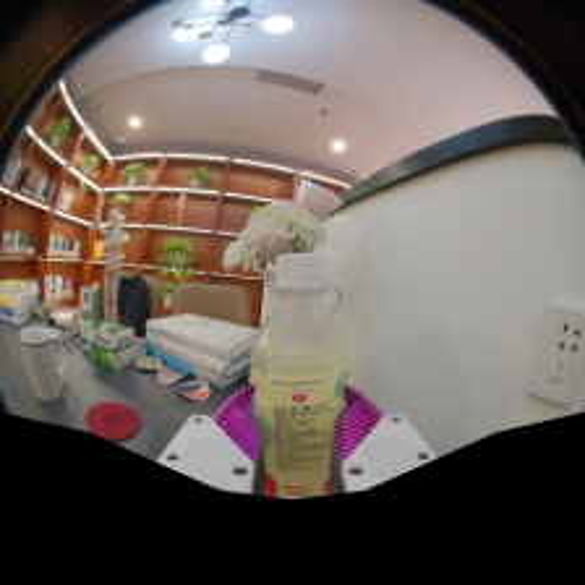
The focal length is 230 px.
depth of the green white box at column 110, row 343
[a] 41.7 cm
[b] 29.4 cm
b
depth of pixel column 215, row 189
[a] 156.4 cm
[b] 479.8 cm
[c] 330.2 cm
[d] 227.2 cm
d
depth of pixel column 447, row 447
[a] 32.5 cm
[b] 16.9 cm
b
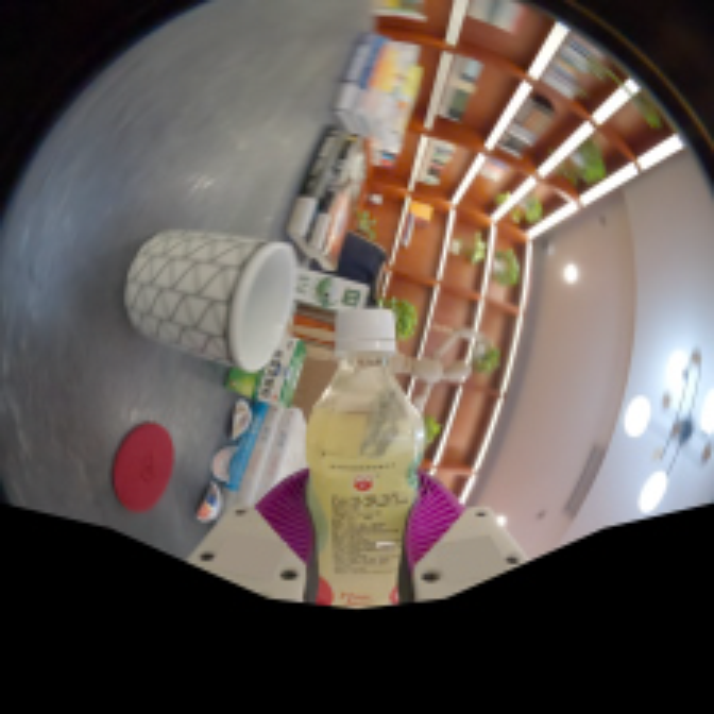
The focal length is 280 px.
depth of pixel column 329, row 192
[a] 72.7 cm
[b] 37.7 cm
b
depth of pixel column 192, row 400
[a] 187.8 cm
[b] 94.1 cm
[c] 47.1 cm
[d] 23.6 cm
d
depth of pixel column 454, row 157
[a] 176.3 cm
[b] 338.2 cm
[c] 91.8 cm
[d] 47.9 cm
a
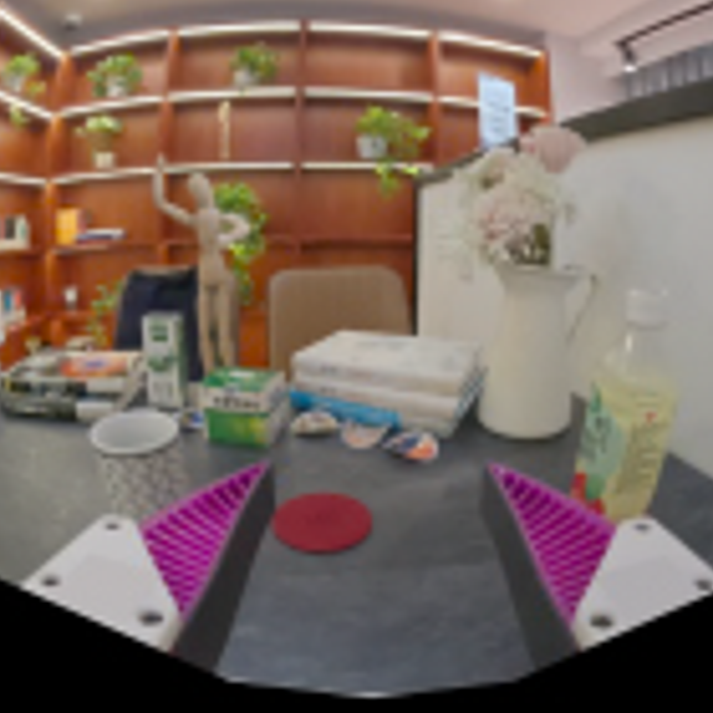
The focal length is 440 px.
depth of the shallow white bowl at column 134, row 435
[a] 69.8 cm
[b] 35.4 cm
b
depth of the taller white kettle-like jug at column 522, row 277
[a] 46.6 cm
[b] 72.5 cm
a
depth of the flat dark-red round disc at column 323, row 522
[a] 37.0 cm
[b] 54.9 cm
a
